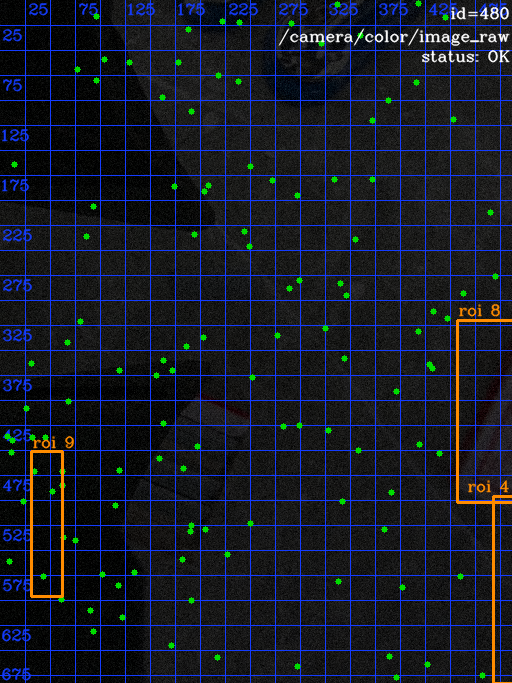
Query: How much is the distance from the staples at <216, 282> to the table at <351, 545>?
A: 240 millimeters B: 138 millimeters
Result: B
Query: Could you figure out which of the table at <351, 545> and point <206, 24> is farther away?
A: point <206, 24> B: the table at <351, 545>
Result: B
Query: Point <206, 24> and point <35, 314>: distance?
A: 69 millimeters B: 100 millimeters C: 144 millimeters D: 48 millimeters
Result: C
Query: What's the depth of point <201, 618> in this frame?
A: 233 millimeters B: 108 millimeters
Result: A
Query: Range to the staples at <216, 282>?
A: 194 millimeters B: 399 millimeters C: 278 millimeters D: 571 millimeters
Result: A
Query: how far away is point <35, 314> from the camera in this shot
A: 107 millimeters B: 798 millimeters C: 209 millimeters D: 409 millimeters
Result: C
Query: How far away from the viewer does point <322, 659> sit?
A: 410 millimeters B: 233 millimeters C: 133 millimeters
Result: B
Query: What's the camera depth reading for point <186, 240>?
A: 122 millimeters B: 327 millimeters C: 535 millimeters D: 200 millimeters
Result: D
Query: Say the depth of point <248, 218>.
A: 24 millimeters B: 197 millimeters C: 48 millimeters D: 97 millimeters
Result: B
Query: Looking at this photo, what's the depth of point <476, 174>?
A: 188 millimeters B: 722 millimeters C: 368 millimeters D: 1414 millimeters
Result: A
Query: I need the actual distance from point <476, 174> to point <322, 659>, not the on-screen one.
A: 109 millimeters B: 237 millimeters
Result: B
